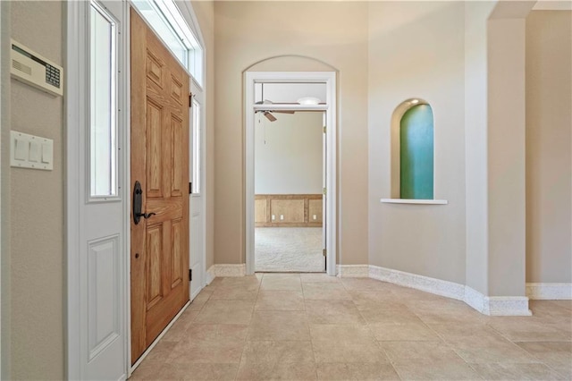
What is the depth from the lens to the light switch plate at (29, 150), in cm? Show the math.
Edge pixels: (10, 150), (53, 150)
True size across the view ≈ 15.4 cm
Size in pixels = 53 - 10 = 43 px
Focal length ≈ 270 px
Distance from the camera = focal length * true size / size in pixels = 270 * 15.4 / 43 = 96.7 cm
